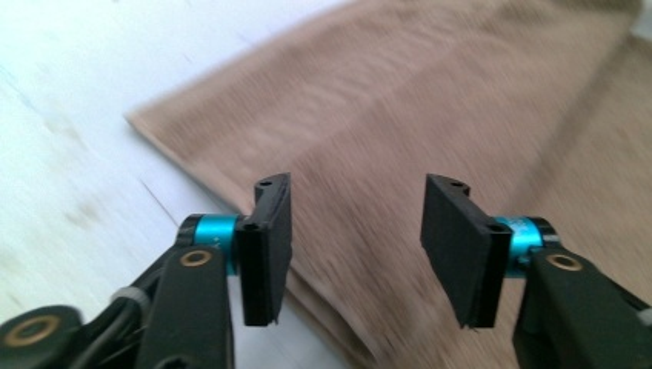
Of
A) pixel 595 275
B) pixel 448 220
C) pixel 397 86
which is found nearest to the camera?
pixel 595 275

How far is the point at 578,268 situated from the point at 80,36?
0.299m

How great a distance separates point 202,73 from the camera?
0.217m

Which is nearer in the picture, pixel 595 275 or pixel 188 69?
pixel 595 275

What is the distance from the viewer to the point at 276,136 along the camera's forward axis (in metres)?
0.189

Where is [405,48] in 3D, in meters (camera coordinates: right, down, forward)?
(0.059, -0.102, 0.248)

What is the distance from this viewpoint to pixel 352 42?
9.68 inches

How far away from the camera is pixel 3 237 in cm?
14.7

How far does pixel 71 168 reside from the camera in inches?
6.67

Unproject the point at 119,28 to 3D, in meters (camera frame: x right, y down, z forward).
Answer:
(-0.148, -0.112, 0.237)

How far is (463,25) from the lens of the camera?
272 millimetres

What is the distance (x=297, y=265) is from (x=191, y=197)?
6.8 cm

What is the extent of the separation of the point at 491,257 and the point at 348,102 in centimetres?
15.3

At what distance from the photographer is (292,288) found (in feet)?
0.431

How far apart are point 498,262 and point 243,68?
0.194 m

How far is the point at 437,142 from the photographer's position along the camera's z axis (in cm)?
19.5

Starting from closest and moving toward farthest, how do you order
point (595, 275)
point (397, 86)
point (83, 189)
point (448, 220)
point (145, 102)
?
1. point (595, 275)
2. point (448, 220)
3. point (83, 189)
4. point (145, 102)
5. point (397, 86)

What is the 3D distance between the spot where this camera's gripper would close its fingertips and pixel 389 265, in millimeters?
49

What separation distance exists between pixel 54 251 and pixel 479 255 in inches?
6.67

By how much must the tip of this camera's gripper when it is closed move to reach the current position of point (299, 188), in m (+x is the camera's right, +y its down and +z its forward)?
(-0.023, -0.006, 0.054)

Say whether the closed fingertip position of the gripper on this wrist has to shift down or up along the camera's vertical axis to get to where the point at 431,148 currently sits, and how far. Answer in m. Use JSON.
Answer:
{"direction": "up", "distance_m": 0.028}

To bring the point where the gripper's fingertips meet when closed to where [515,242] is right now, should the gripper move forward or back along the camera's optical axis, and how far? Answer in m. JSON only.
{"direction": "back", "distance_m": 0.037}

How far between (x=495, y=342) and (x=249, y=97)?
0.177m

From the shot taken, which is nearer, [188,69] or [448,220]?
[448,220]

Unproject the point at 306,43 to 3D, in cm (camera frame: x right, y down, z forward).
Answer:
(-1.4, -10.0, 23.5)

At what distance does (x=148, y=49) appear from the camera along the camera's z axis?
0.226 m

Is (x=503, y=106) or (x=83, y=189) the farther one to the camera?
(x=503, y=106)
